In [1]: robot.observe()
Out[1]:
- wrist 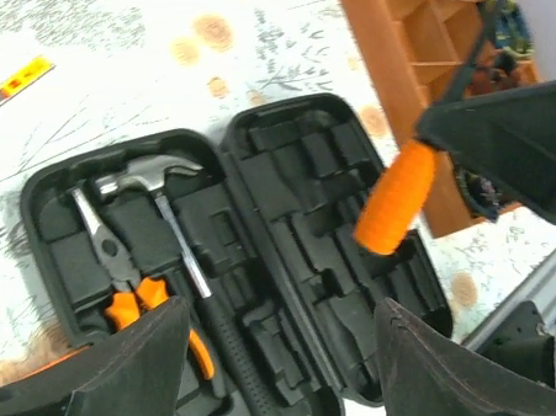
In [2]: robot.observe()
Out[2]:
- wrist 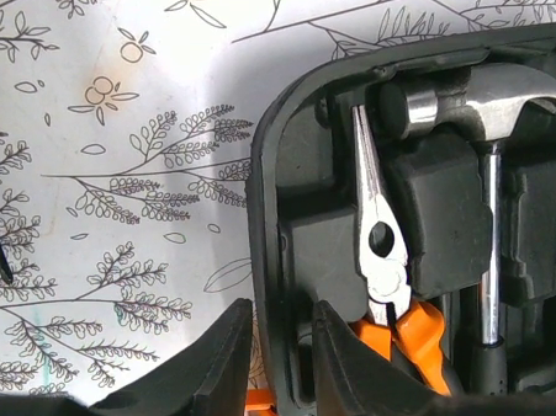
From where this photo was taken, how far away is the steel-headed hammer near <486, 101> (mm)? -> 156 millimeters
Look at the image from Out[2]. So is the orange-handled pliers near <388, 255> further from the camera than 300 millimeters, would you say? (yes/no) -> no
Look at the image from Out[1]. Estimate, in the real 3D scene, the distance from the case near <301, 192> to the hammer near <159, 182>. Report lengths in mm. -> 125 millimeters
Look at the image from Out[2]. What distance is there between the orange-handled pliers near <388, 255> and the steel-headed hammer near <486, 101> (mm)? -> 59 millimeters
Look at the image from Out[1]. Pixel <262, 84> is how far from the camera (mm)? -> 443 millimeters
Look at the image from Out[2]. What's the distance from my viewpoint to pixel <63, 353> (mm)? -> 154 millimeters
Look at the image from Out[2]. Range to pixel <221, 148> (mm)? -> 158 millimeters
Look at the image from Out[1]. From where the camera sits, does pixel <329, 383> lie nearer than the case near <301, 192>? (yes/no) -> yes
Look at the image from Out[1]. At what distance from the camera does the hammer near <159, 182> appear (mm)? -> 333 millimeters
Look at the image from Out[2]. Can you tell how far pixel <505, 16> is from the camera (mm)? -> 181 millimeters
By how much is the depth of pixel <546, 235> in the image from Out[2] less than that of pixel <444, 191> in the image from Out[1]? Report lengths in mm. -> 300 millimeters
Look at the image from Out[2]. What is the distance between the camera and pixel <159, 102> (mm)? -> 149 millimeters
